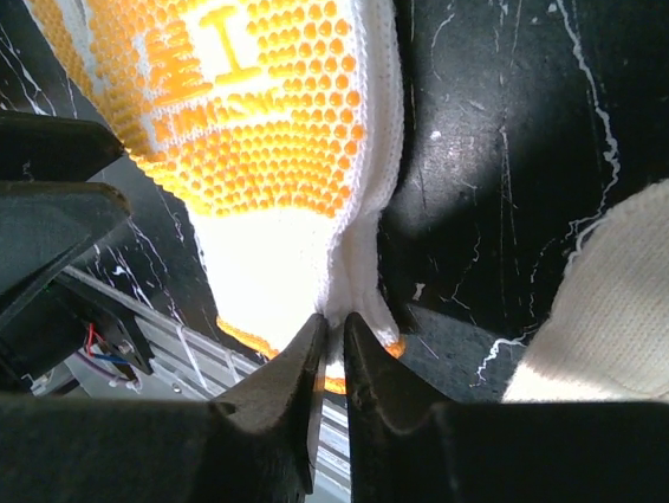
Input: depth from camera for the surface at <299, 114>
Give it in centimetres. Digits only.
Output: 11.3
Input: depth from camera for the surface at <661, 117>
Give it in centimetres. Digits only.
Output: 8.2
Input: depth from camera for the surface at <51, 180>
Give it in centimetres. Digits only.
Output: 14.9
Input: depth from camera for the surface at <528, 113>
Give it in centimetres. Digits only.
Output: 9.6
Input: depth from camera for the surface at <184, 0>
Give it in centimetres. Digits only.
Output: 12.1
